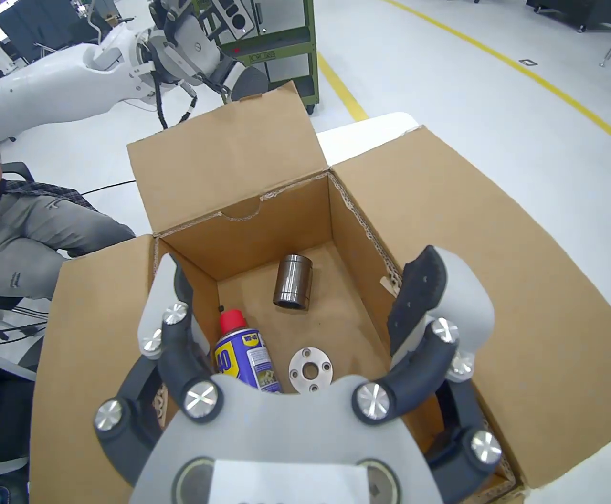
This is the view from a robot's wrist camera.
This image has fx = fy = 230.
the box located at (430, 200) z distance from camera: 21.4 cm
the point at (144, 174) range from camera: 27.5 cm
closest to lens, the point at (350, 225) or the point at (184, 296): The point at (184, 296)
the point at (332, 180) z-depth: 26.6 cm
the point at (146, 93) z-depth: 31.9 cm
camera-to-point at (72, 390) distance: 18.6 cm
